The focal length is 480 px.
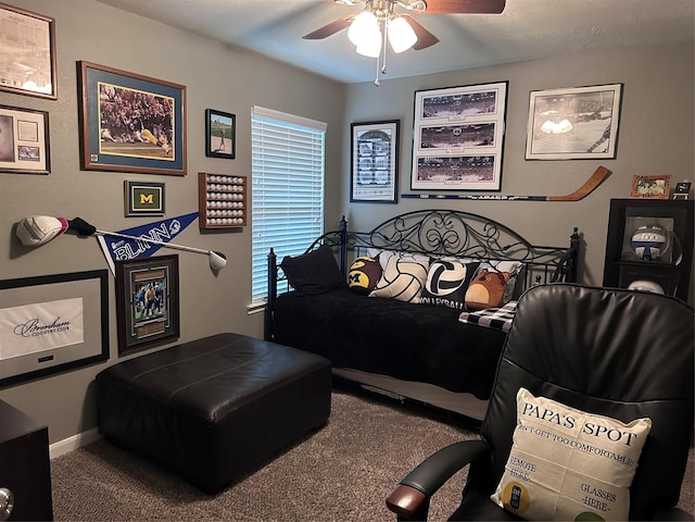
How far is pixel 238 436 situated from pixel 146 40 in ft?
7.27

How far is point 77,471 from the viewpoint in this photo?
2375 mm

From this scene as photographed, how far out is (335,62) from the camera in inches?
140

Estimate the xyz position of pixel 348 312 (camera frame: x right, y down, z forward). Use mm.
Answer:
(4, 350, 3229)

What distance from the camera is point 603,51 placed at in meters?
3.15

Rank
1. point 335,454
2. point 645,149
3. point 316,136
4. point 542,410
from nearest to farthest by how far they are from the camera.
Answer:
point 542,410
point 335,454
point 645,149
point 316,136

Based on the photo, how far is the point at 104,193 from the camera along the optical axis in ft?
8.54

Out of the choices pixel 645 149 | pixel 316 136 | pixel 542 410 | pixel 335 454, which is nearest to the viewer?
pixel 542 410

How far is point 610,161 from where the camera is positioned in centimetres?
321

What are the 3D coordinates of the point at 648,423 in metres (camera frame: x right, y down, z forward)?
(0.88, 0.47, 1.39)

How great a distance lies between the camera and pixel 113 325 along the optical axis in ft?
8.90

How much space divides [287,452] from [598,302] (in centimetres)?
177

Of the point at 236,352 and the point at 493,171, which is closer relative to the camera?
the point at 236,352

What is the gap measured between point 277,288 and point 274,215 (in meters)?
0.58

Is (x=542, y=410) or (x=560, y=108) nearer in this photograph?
(x=542, y=410)

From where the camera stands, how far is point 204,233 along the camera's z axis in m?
3.17

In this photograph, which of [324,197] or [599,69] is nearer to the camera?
[599,69]

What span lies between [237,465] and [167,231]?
4.83ft

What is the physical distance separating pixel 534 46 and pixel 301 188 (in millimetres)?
2031

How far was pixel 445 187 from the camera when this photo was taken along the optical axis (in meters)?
3.86

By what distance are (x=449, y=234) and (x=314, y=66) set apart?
66.9 inches

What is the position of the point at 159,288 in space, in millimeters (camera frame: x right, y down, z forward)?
(-1150, 169, 2904)

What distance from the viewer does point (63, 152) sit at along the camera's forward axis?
241 cm
